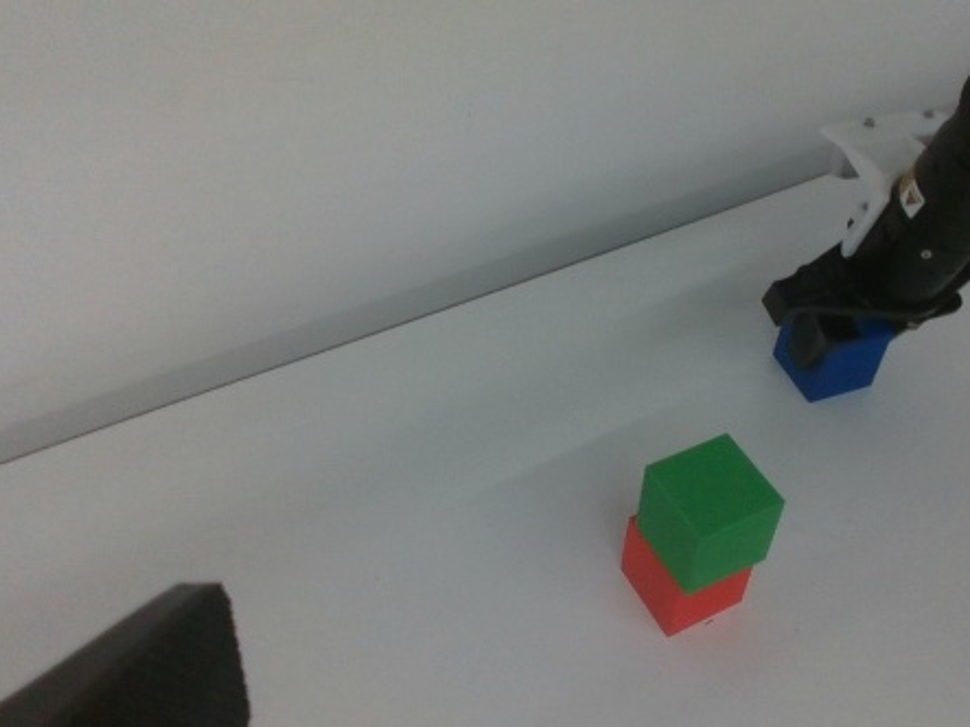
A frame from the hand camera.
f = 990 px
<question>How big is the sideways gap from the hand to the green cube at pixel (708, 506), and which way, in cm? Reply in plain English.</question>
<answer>The lateral shift required before the jaws line up with the green cube at pixel (708, 506) is 5.5 cm to the right.</answer>
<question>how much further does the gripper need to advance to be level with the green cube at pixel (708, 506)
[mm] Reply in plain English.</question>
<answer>The fingertips would draw even with the green cube at pixel (708, 506) after a forward move of 317 mm.</answer>
